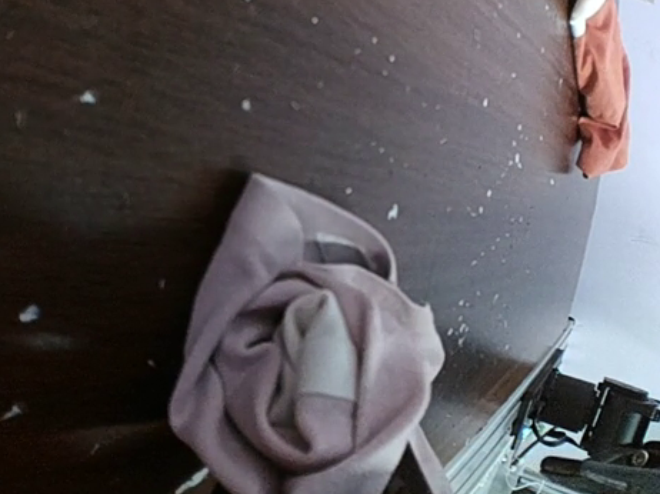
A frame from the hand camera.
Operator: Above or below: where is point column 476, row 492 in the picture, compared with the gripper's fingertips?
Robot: below
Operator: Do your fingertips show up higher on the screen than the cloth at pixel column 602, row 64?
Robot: no
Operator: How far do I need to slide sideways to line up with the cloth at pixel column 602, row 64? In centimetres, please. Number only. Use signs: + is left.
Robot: -21.1
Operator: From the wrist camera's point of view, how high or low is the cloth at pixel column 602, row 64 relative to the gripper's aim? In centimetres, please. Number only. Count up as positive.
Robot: 3.5
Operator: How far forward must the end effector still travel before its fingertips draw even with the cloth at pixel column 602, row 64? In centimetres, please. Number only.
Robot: 26.7
